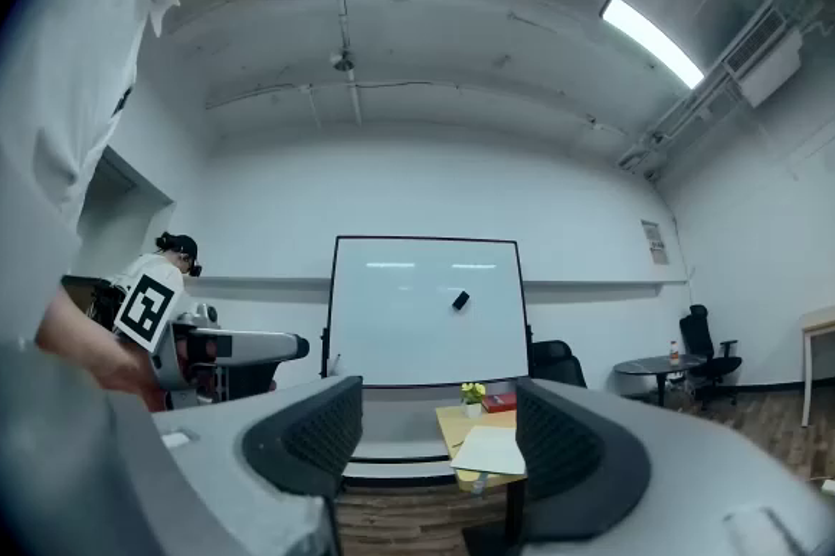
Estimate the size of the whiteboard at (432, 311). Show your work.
Actual size ~ 120.7 cm
Opposite edges: (328, 311), (523, 311)
Size in the image = 523 - 328 = 195 px
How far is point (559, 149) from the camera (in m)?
2.159
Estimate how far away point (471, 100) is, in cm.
177.6
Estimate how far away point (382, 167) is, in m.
1.759
